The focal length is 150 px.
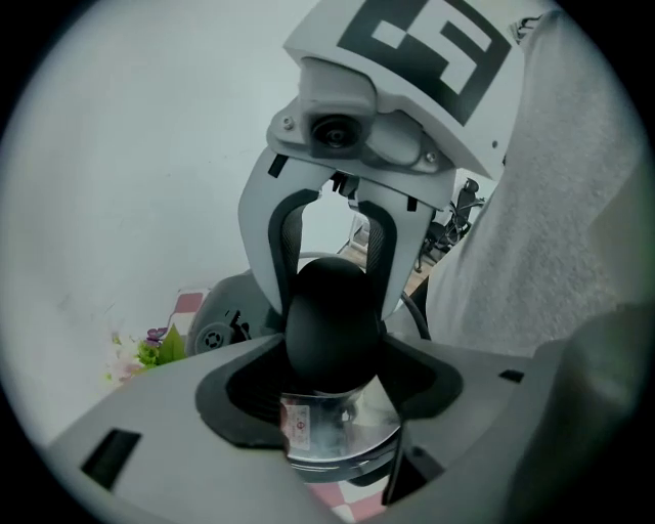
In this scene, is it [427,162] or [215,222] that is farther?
[215,222]

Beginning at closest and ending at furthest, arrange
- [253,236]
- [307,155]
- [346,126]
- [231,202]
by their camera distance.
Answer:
[346,126] < [307,155] < [253,236] < [231,202]

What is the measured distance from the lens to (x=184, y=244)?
0.314m

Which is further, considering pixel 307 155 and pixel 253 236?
pixel 253 236

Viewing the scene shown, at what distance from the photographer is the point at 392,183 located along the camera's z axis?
0.285 ft

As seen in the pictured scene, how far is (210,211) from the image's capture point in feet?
1.110

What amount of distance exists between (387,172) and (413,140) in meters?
0.024

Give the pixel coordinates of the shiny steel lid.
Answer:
(347, 436)

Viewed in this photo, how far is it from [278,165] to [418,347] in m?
0.127

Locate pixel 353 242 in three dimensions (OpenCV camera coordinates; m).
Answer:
(0.313, -0.210, 1.816)

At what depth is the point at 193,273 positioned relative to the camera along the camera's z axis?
1.188 feet

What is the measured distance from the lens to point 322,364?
0.074 meters

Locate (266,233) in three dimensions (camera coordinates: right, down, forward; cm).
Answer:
(-4.1, -1.7, 10.0)

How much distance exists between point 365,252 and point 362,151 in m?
1.723

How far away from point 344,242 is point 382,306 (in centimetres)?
158.1

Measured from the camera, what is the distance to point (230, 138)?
0.936ft

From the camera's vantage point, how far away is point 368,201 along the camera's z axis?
95 mm

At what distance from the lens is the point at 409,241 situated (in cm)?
10.3
